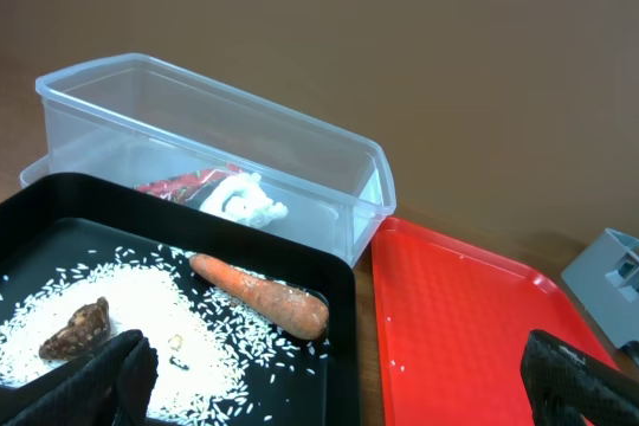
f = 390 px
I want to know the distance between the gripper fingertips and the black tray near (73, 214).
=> The black tray near (73, 214) sits 13.1in from the gripper's fingertips.
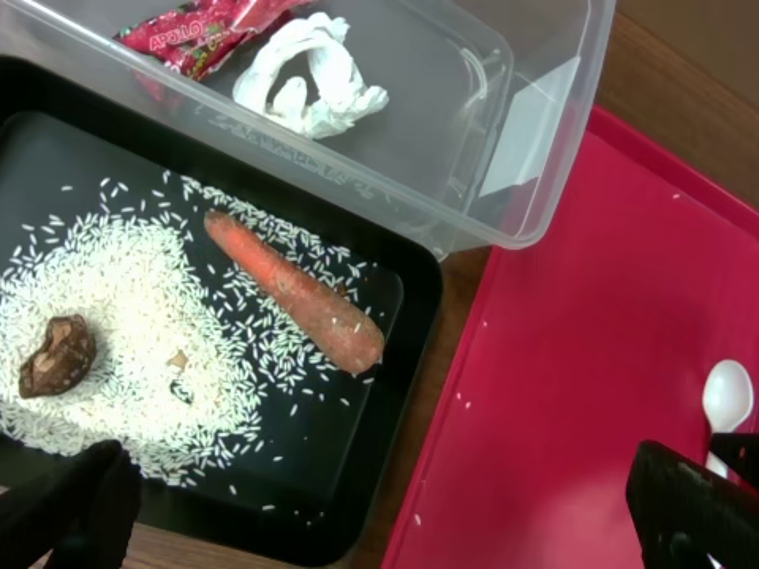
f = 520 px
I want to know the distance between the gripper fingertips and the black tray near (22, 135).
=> The black tray near (22, 135) sits 11.6in from the gripper's fingertips.
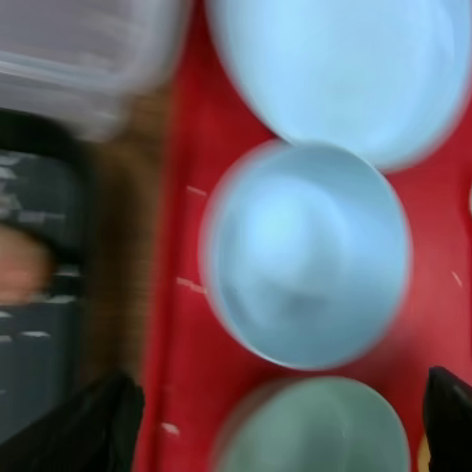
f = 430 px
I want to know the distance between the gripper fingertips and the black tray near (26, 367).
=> The black tray near (26, 367) sits 6.9in from the gripper's fingertips.
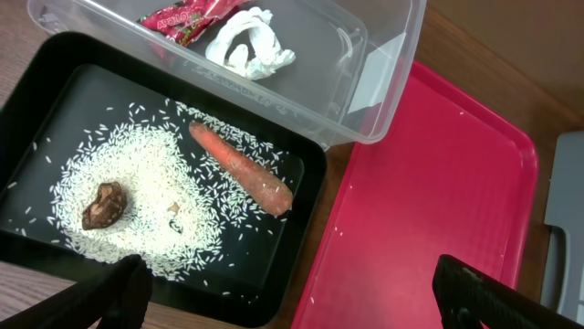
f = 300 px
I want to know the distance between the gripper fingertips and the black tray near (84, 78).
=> The black tray near (84, 78) sits 11.6in from the gripper's fingertips.
